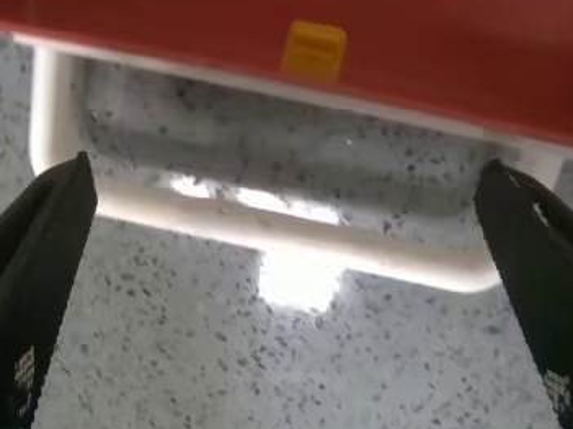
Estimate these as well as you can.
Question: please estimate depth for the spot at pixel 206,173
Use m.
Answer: 0.189 m

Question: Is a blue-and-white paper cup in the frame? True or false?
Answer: false

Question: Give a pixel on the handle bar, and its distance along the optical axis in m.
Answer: 265,234, 0.159 m

